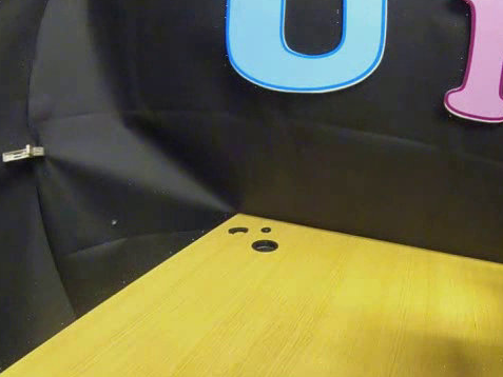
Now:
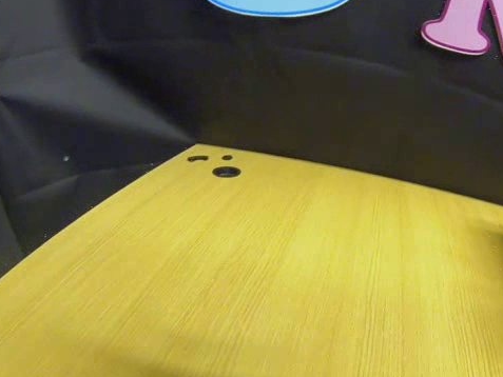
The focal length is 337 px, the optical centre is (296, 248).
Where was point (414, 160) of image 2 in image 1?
[444, 229]
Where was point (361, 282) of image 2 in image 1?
[382, 357]
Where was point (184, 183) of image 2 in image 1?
[225, 255]
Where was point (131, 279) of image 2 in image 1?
[173, 348]
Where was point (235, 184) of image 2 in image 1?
[273, 257]
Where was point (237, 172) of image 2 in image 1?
[275, 245]
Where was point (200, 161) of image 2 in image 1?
[241, 233]
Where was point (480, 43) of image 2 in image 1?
[502, 109]
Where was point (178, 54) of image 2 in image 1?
[217, 127]
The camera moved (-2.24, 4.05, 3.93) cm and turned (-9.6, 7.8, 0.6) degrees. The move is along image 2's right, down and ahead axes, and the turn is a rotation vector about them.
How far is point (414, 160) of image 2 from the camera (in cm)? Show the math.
Same point in image 1: (444, 229)
Lens distortion: too large to triangulate
Depth ≈ 60.6 cm
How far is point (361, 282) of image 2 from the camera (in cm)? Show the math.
Same point in image 1: (382, 357)
Lens distortion: too large to triangulate
Depth ≈ 39.1 cm
